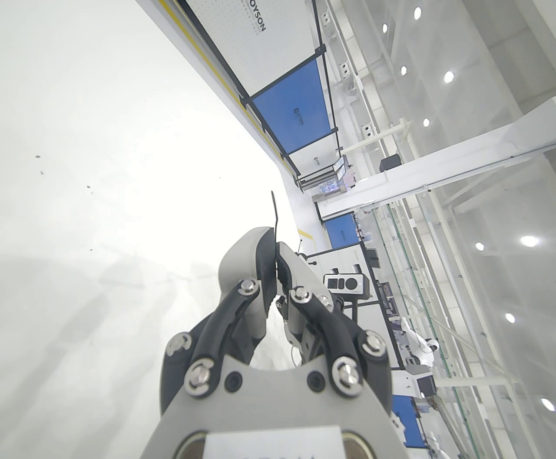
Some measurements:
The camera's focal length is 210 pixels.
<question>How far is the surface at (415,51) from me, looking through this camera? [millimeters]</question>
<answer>~3018 mm</answer>
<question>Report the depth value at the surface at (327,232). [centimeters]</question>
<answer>~412.9 cm</answer>
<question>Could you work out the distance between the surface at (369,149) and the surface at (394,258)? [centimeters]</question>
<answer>~238.0 cm</answer>
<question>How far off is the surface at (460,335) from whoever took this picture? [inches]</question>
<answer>~151.6 in</answer>
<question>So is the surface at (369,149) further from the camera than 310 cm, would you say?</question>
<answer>Yes</answer>
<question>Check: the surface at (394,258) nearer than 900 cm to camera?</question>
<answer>Yes</answer>
